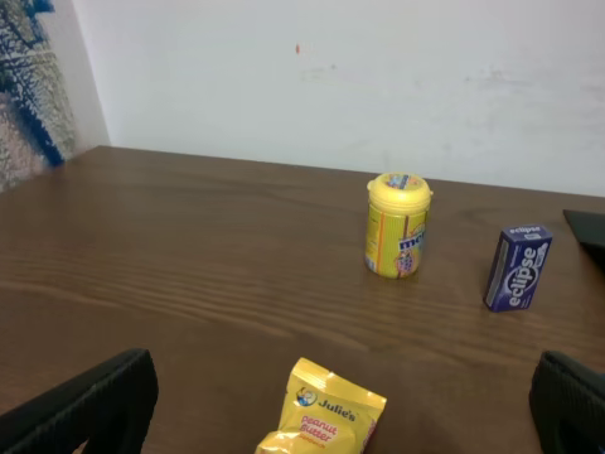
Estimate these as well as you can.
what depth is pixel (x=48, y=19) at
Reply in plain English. The distance from the camera to pixel (x=48, y=19) is 62.0 cm.
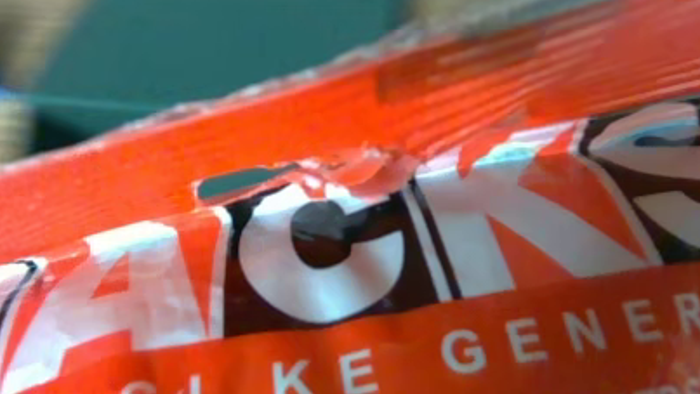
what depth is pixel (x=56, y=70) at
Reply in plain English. The distance from the camera to pixel (x=56, y=70) is 33.7 cm.
